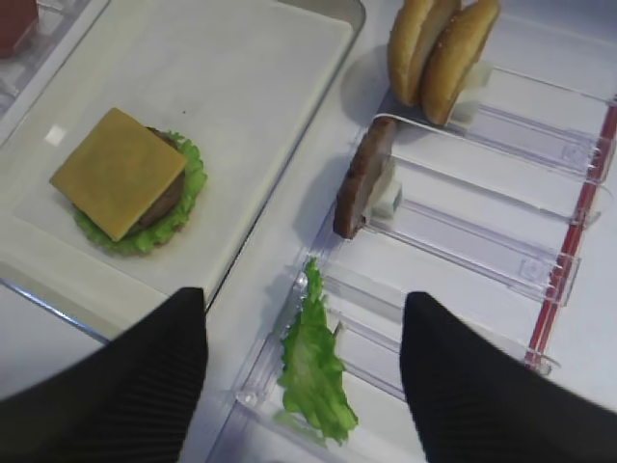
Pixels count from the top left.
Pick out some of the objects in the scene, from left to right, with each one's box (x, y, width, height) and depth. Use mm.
white tray: [13, 0, 342, 295]; 454 mm
yellow cheese slice: [50, 108, 137, 133]; 378 mm
green lettuce leaf: [74, 132, 133, 124]; 377 mm
brown burger patty: [129, 127, 56, 106]; 379 mm
green lettuce leaf: [279, 258, 80, 186]; 289 mm
brown burger patty: [334, 117, 62, 122]; 304 mm

